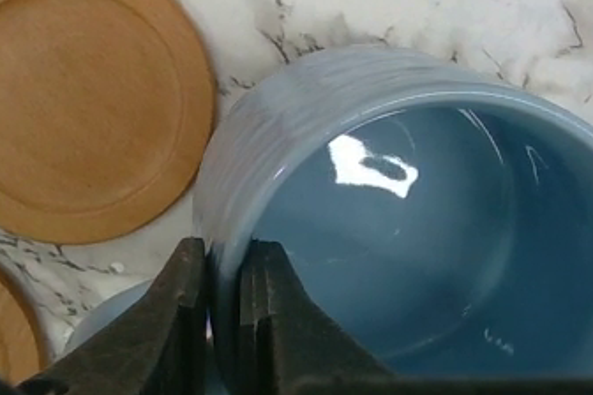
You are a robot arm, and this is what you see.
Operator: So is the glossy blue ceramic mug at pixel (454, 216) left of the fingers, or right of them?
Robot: Right
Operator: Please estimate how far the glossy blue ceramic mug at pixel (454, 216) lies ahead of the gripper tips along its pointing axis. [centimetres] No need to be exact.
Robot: 3 cm
